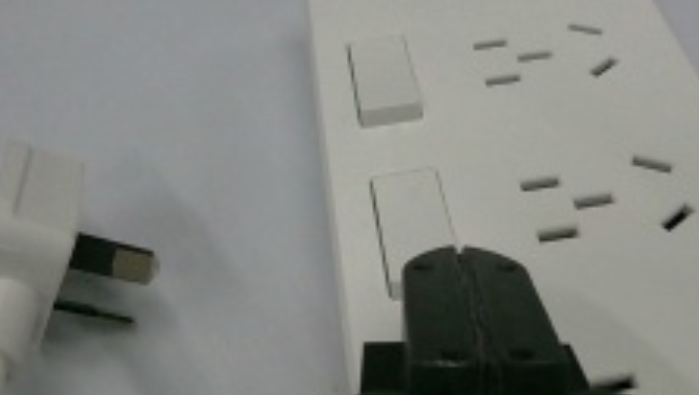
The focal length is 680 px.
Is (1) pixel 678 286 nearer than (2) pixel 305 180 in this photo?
Yes

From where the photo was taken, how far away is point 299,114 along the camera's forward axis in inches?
7.50

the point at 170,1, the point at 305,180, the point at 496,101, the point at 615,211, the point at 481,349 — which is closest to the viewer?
the point at 481,349

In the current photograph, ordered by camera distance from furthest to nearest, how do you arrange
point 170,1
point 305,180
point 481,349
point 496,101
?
point 170,1, point 305,180, point 496,101, point 481,349

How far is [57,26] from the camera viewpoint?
229 mm

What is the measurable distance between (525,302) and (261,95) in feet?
0.416

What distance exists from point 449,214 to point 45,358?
93mm

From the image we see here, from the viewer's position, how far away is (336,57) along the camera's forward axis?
0.165m

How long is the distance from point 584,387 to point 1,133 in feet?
0.586

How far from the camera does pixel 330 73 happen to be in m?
0.162

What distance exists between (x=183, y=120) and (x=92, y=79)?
0.036 m

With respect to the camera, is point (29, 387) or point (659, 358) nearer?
point (659, 358)

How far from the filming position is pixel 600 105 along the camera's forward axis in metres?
0.145

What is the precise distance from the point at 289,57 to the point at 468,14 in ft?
0.193

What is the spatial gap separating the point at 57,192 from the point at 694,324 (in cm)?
12.2

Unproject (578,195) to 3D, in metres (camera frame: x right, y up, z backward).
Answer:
(0.045, 0.000, -0.130)

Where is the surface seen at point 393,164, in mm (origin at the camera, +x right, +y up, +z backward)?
(9, 7, -142)

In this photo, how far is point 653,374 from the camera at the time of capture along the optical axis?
10.5 cm

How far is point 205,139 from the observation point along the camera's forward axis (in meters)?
0.188

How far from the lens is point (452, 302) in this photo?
8.8 cm

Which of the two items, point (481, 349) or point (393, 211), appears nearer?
point (481, 349)

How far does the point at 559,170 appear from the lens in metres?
0.135

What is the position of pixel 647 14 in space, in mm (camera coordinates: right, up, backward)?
(71, 44, -162)
